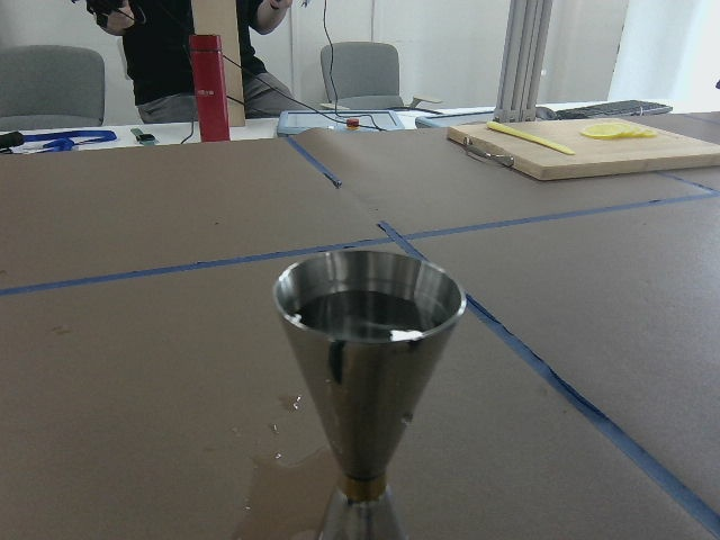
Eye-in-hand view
- Find how much deeper pixel 52,161 is than pixel 315,369 in this image. (Unit: millimeters)
- 523 millimeters.
- Estimate the distance between the camera and pixel 140,156. (Unit: millimeters)
- 680 millimeters.
- How much farther off is pixel 253,133 than pixel 57,244 (millimeters)?
- 858 millimeters.
